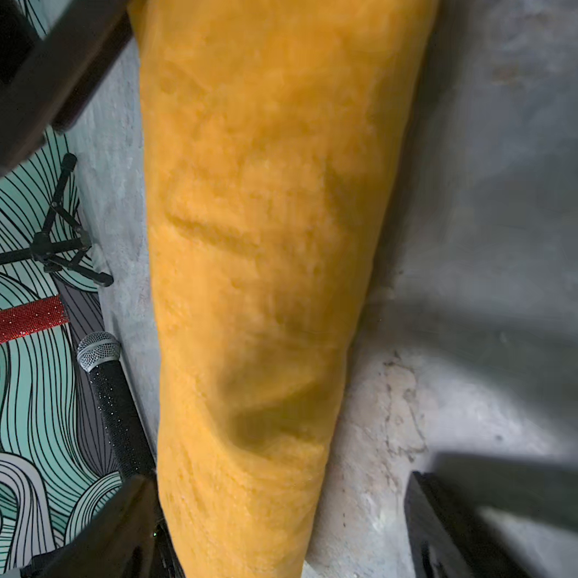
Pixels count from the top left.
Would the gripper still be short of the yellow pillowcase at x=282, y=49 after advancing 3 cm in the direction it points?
No

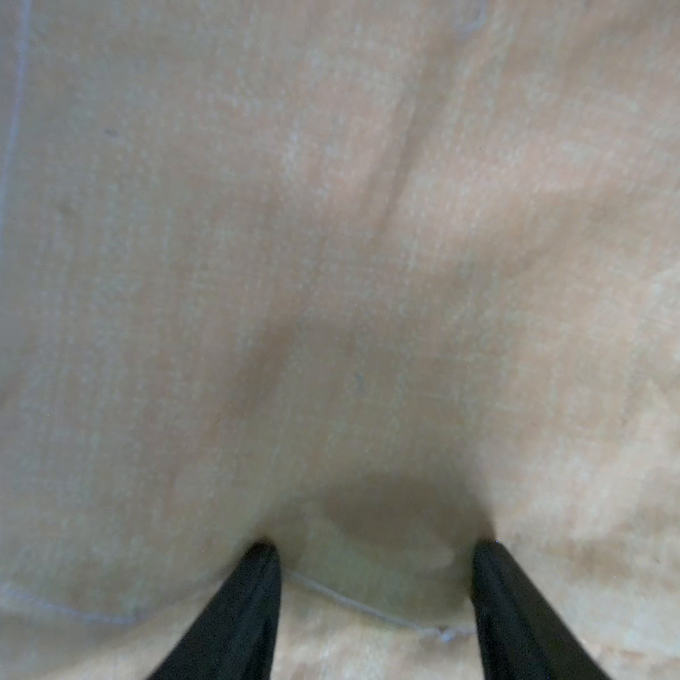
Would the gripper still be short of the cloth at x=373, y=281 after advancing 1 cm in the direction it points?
Yes

